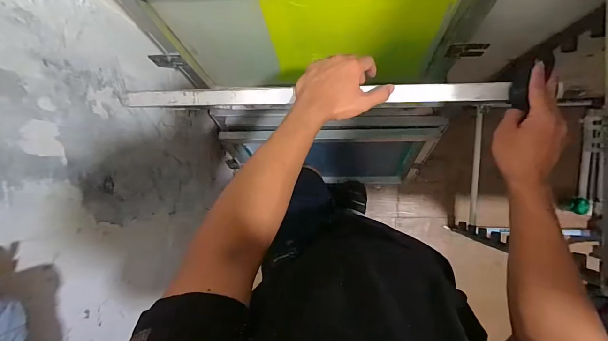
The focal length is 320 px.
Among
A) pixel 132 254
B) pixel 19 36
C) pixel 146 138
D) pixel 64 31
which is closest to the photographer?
pixel 19 36

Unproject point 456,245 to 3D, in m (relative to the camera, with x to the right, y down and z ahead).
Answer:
(0.625, 0.306, 1.306)

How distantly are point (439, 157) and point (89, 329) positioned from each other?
124.8cm

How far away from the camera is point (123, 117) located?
2.326 ft

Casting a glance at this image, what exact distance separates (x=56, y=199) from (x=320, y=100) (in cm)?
47.5

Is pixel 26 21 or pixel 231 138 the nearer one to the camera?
pixel 26 21

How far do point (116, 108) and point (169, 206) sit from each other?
1.005 feet

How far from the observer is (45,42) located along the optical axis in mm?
519

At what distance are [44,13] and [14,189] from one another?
0.289 meters

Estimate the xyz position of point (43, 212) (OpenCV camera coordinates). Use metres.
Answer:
(-0.421, 0.069, 0.516)

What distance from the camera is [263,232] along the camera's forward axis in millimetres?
352

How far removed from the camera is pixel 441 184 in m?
1.327

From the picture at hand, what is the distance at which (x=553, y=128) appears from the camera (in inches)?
15.84

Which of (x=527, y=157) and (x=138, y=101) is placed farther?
(x=138, y=101)

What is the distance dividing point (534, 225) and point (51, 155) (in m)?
0.719

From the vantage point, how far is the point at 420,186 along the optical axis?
134.1 centimetres

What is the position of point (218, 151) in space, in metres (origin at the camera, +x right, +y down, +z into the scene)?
(-0.325, -0.074, 1.217)

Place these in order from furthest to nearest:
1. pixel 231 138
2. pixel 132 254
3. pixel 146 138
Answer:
pixel 231 138 → pixel 146 138 → pixel 132 254

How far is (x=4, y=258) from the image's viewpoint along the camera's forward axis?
451mm

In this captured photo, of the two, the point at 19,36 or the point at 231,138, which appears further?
the point at 231,138

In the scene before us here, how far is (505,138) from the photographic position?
1.404 ft

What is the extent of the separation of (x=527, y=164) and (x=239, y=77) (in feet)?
2.570

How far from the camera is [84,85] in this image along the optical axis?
0.593 metres
